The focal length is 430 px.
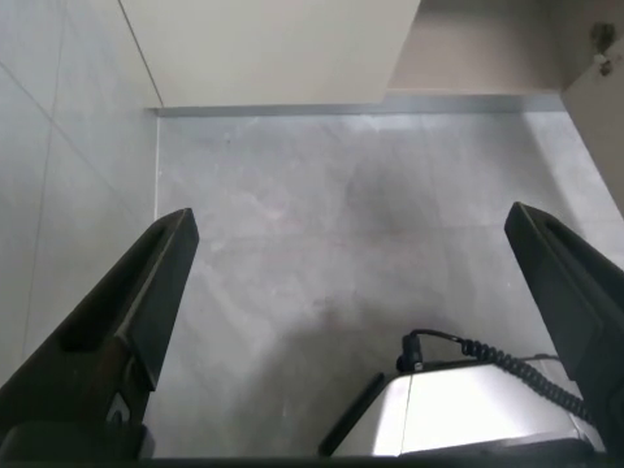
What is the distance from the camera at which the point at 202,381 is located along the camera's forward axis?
0.714 m

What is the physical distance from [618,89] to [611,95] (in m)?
0.016

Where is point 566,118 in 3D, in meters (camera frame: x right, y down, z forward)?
(0.593, -0.269, 0.979)

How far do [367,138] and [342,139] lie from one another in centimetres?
5.3

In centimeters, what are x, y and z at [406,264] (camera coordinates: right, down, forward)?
(18.1, 5.8, 81.6)

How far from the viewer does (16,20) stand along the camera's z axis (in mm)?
375

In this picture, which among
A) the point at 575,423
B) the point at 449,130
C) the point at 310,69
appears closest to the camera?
the point at 575,423

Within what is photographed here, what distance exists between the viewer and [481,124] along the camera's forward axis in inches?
37.14

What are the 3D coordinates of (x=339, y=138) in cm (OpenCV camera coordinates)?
(5.9, -19.9, 88.9)

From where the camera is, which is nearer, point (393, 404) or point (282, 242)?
point (393, 404)

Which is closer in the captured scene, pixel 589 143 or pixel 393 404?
pixel 393 404

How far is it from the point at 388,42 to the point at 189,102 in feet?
1.116

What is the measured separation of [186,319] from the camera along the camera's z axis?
0.740 meters

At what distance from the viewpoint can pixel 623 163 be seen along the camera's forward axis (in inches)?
28.61

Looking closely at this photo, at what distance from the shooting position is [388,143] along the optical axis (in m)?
0.899

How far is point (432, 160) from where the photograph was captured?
0.898 meters

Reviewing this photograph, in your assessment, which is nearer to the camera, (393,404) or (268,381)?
(393,404)

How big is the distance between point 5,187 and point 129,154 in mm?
315

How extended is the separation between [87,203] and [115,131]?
0.145 meters

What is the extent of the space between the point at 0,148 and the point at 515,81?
0.826 metres

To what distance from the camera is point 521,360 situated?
0.514m

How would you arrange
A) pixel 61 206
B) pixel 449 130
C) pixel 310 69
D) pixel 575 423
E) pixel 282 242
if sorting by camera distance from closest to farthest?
1. pixel 61 206
2. pixel 575 423
3. pixel 310 69
4. pixel 282 242
5. pixel 449 130

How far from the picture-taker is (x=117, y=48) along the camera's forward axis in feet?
1.961
